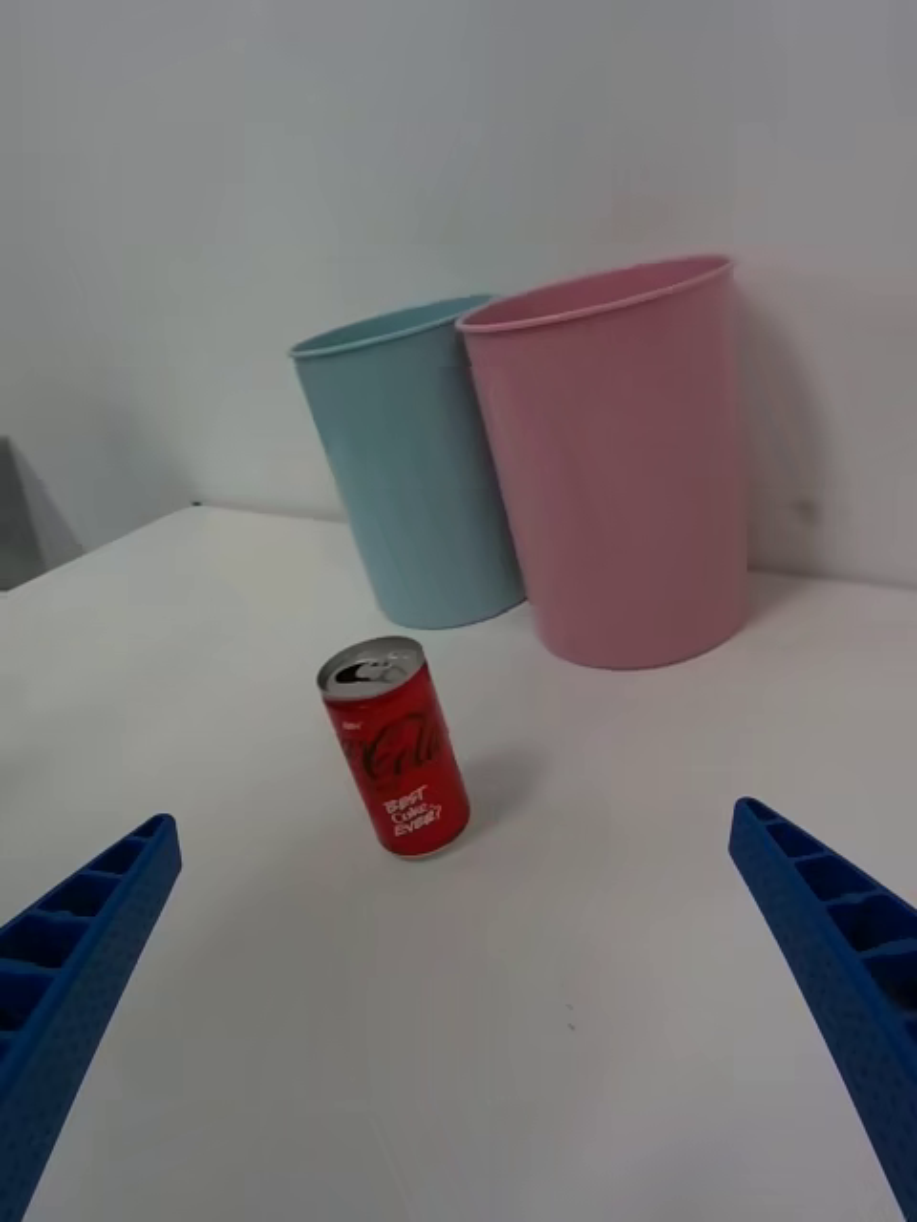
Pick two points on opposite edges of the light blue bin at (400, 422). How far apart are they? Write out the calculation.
Real size ≈ 26.3 cm
Opposite edges: (387, 316), (464, 623)
Size in the image = √((464 − 387)² + (623 − 316)²) = 317 px
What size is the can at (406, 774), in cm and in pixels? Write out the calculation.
Real size ≈ 11.1 cm
Opposite edges: (362, 642), (432, 852)
Size in the image = √((432 − 362)² + (852 − 642)²) = 221 px
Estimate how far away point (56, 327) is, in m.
1.122
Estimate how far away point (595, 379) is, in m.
0.395
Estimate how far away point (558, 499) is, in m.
0.444
